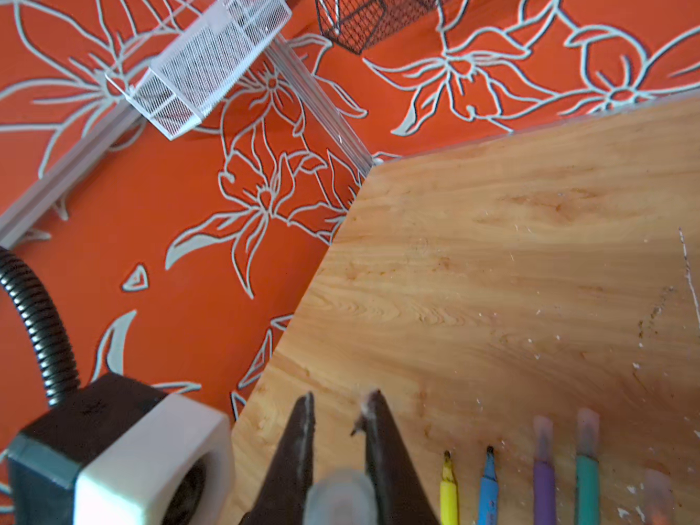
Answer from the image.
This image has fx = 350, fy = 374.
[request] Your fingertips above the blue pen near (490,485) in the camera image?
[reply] Yes.
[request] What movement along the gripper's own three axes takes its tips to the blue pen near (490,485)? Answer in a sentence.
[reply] The move is 136 mm right, 257 mm down and 114 mm forward.
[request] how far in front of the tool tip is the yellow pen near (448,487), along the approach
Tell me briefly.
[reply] About 124 mm along the axis.
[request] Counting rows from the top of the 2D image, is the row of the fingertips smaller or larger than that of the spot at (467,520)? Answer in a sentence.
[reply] The row number is smaller for the fingertips.
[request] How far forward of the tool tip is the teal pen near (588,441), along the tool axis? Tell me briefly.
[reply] 116 mm from the fingertips.
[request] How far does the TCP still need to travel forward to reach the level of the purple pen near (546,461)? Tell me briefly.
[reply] Estimated 115 mm.
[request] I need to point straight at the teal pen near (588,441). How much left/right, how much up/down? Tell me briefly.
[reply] 207 mm right and 202 mm down in the tool frame.
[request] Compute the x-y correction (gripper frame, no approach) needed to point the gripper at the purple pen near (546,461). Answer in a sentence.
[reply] Aligning the claw with the purple pen near (546,461) in gripper coordinates takes 178 mm right and 226 mm down.
